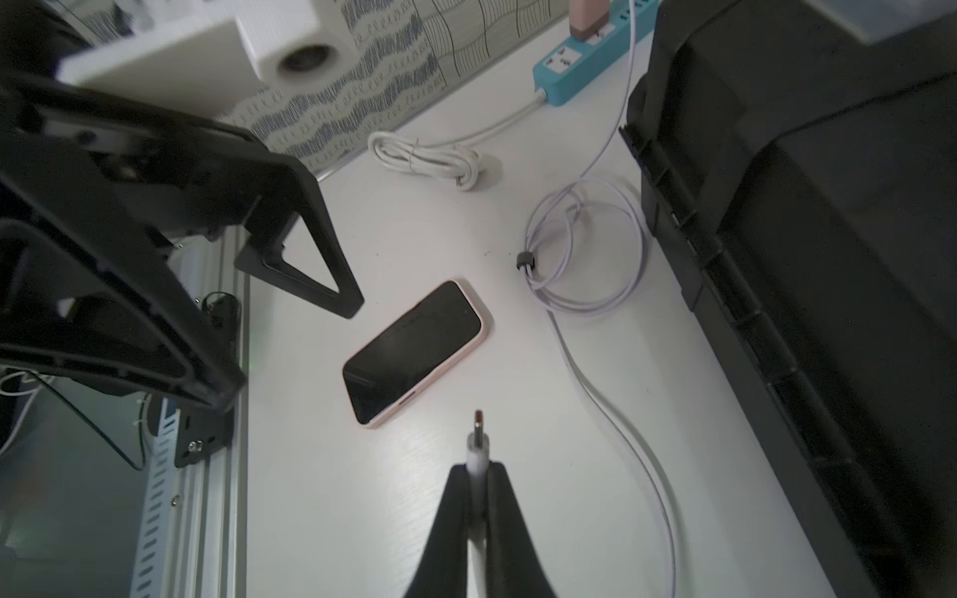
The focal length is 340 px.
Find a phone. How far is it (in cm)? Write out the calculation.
Position in the image: (436, 333)
Edge pixels: (351, 401), (474, 303)
Apparent size = √((474 - 351)² + (401 - 303)²) = 157 px
Actual size ≈ 15.5 cm
Distance = focal length · actual size / apparent size = 340 · 15.5 / 157 = 33.6 cm
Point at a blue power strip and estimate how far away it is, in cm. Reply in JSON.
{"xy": [576, 61], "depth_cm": 40.5}
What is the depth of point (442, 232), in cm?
40.1
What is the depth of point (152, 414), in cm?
43.5
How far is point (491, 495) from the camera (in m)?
0.080
